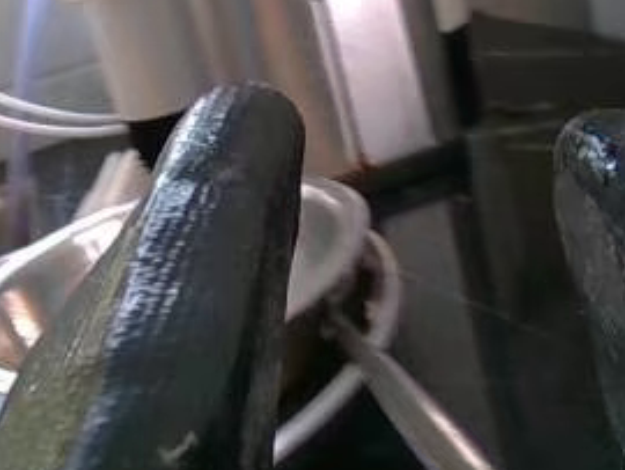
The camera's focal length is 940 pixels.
Q: In terms of depth, which comes first from the camera: the spot at pixel column 341, row 262 or the spot at pixel column 19, row 128?
A: The spot at pixel column 341, row 262
Q: Ranking the spot at pixel column 258, row 116 and the spot at pixel column 1, row 96 by distance from the camera, which comes out farther?
A: The spot at pixel column 1, row 96
Q: Between the spot at pixel column 353, row 147 and the spot at pixel column 86, row 170, which is further from where the shot was taken?
A: The spot at pixel column 86, row 170
Q: So how far away from us is the spot at pixel column 276, row 179 in this picture?
A: 8.1 centimetres
Q: Distance between the spot at pixel column 1, row 96 and the spot at pixel column 19, row 128 please
A: 2.4 centimetres
